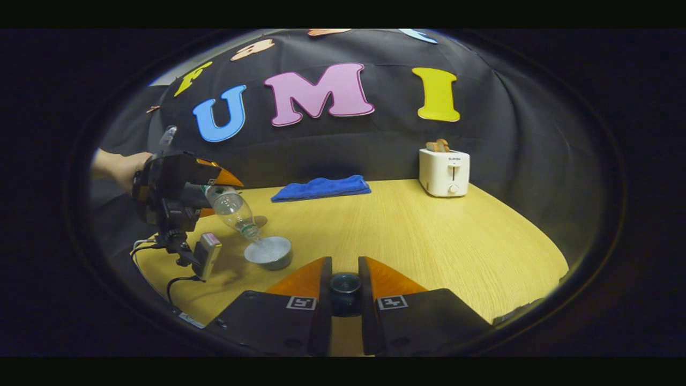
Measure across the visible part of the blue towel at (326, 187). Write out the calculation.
Real size: about 33.3 cm
Edges: (278, 192), (366, 183)
Size in pixels = sqrt((366 - 278)^2 + (192 - 183)^2) = 88 px
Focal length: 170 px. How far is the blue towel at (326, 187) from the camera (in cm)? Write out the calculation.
Depth = focal length * real size / size in pixels = 170 * 33.3 / 88 = 64.3 cm
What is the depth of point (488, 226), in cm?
27.6
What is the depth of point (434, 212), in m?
0.388
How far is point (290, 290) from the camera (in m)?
0.083
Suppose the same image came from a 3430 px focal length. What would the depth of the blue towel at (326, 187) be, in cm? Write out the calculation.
Depth = focal length * real size / size in pixels = 3430 * 33.3 / 88 = 1297.9 cm
